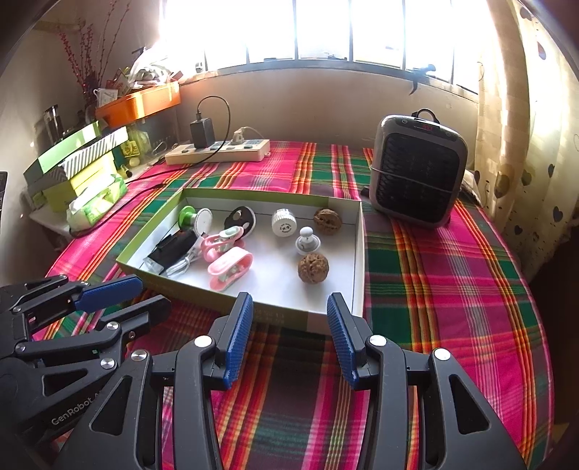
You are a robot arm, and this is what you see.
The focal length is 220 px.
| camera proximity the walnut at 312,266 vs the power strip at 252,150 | walnut |
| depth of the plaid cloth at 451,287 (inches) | 7.3 |
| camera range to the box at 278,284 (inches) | 8.0 |
